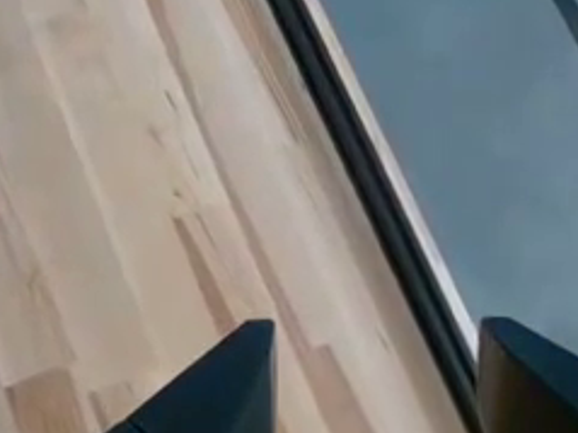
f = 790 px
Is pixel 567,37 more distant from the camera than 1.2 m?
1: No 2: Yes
2
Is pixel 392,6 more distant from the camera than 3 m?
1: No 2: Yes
1
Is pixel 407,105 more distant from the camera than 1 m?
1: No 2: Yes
2
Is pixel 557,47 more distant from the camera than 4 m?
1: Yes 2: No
2
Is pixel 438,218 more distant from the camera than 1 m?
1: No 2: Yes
2
